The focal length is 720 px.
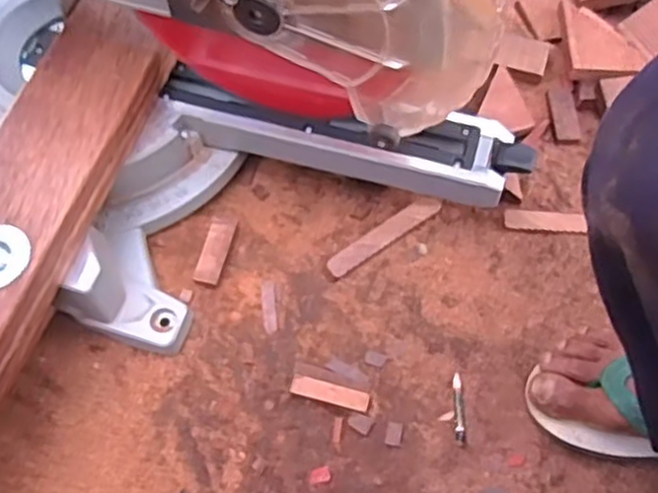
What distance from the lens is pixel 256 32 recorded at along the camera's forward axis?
1.649 ft

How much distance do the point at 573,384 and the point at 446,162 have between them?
20.9 centimetres

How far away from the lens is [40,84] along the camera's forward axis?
0.597 meters

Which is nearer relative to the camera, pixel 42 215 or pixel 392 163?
pixel 42 215

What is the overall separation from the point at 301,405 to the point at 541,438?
0.656ft

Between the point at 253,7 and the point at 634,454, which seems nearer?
the point at 253,7

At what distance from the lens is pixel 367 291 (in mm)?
640

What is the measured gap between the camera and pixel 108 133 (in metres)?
0.571

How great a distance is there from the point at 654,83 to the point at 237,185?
0.487m

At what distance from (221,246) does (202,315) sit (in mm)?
62

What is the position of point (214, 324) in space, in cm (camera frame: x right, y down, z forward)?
(-9.8, 6.7, 62.0)

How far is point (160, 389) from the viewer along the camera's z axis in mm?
596

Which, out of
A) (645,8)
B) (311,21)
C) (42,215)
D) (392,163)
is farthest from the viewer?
(645,8)

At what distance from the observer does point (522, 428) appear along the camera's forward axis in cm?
58.9

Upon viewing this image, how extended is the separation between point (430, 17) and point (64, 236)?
0.309 m

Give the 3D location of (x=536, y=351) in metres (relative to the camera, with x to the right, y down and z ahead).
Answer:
(0.180, 0.092, 0.616)

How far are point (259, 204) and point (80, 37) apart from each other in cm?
20.8

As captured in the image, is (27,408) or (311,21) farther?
(27,408)

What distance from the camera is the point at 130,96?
0.585 metres

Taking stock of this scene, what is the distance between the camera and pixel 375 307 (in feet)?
2.083

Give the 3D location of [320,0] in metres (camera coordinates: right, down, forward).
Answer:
(-0.006, -0.161, 0.468)

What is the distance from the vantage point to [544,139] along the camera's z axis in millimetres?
715

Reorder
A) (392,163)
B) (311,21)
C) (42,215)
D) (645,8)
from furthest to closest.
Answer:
(645,8), (392,163), (42,215), (311,21)
